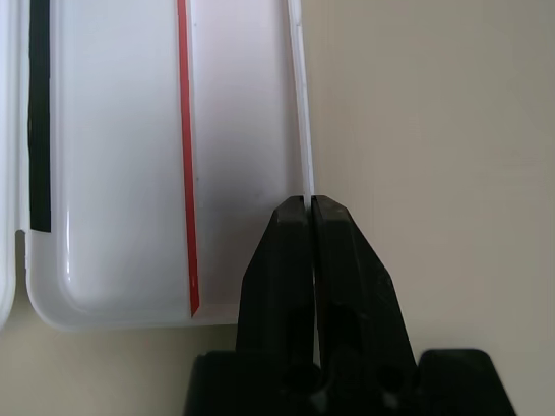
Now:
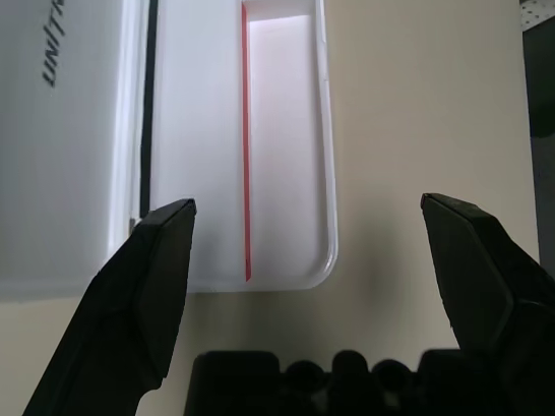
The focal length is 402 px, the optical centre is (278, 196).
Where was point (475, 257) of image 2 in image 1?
on the gripper
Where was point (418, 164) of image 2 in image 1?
[552, 238]
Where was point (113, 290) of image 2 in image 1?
on the gripper
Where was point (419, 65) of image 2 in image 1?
out of view
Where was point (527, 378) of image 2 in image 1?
on the gripper
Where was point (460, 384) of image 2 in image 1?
on the gripper
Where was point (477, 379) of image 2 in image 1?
on the gripper
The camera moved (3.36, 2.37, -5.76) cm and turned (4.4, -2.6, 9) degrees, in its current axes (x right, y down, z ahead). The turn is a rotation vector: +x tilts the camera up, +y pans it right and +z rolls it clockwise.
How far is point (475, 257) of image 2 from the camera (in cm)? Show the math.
Match in image 1: it moves with the camera, so can't triangulate
Depth by eye ≈ 9.1 cm
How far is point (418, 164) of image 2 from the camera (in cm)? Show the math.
Match in image 1: (552, 238)
Lens distortion: small
Corrected for the turn = (552, 238) rotated by (-4.4, 2.6, -9) degrees = (587, 224)
Disparity in x = 587 - 418 = 169 px
Pixels from centre = 587 - 278 = 309 px
Depth = (focal length * move right - pixels from centre * move ahead) / disparity = (402 * 3.36 - 309 * (-5.76)) / 169 = (1350.72 - (-1779.84)) / 169 = 3130.56 / 169 = 18.5 cm
